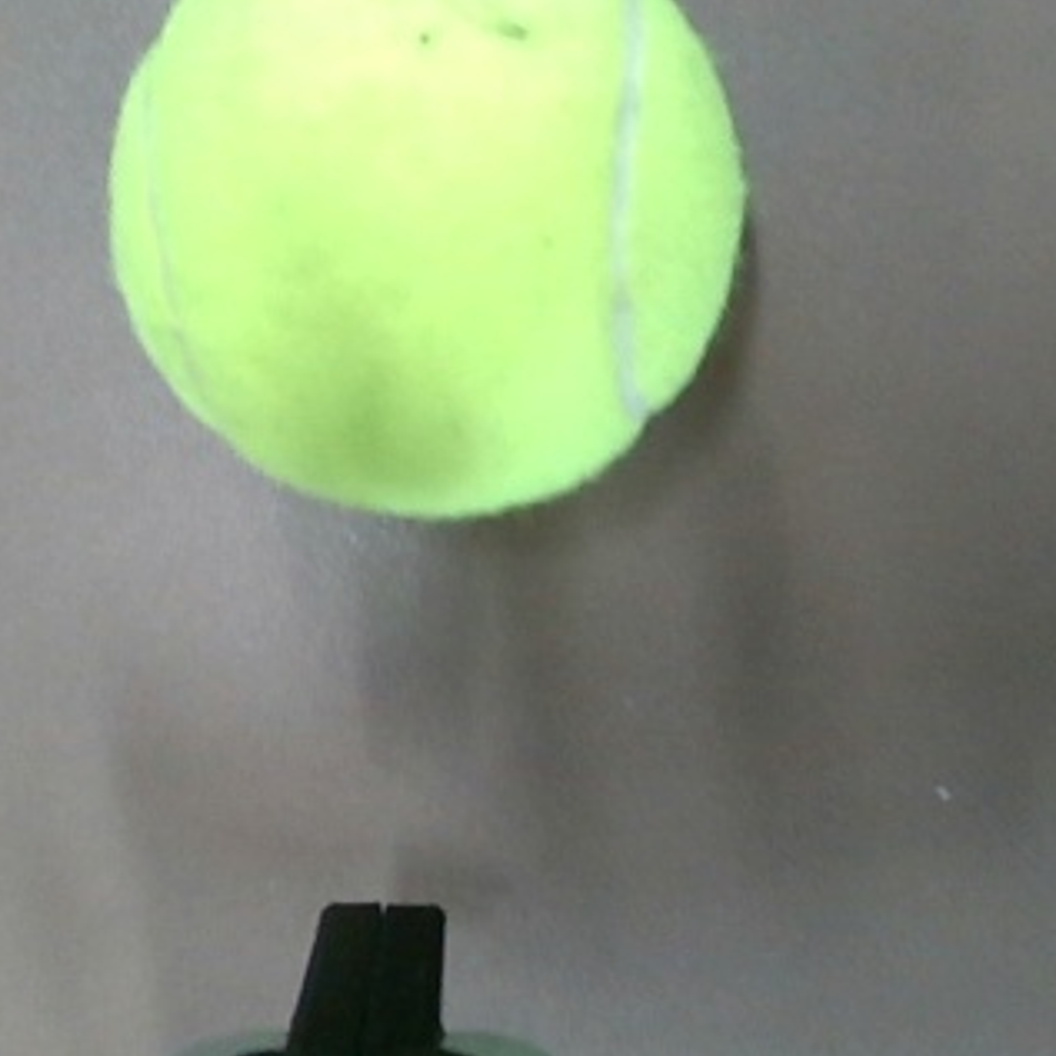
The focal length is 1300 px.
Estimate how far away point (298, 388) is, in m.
0.138
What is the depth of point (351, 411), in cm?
13.8
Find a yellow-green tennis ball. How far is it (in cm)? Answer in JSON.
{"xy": [431, 191], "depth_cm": 12.8}
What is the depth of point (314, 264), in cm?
13.1
